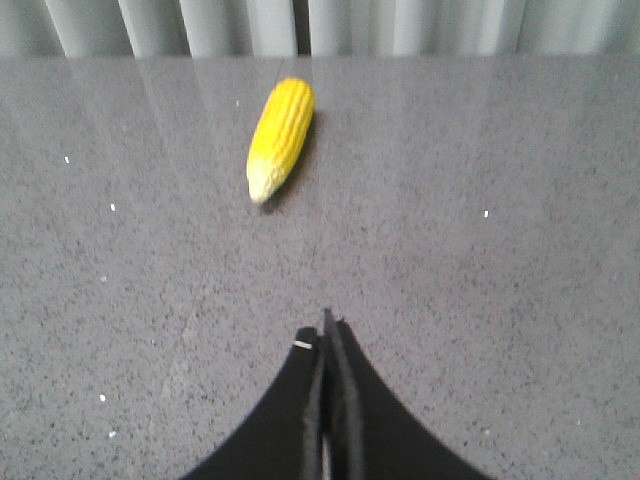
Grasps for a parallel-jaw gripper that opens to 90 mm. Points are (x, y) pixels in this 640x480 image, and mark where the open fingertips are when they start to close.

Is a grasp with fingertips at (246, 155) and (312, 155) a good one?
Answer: Yes

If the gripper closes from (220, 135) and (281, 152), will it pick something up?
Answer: No

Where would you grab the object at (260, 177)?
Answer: [[241, 141], [326, 145]]

